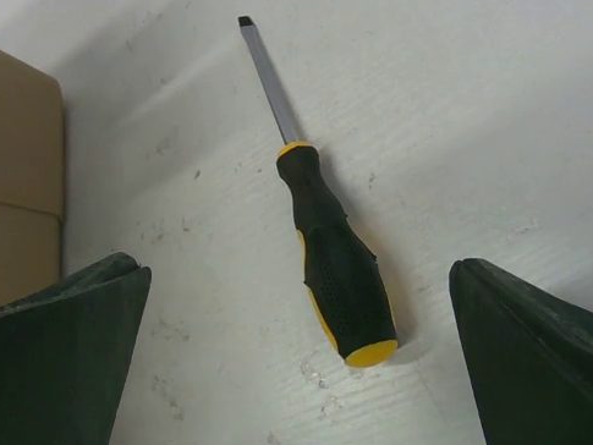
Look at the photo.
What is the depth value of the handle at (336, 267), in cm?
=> 20.2cm
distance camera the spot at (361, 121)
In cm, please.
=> 24.0cm
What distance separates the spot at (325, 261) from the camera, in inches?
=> 8.1in
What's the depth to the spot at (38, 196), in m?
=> 0.322m
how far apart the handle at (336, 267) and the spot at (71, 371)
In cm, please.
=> 11.4cm
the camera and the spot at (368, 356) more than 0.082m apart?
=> Yes
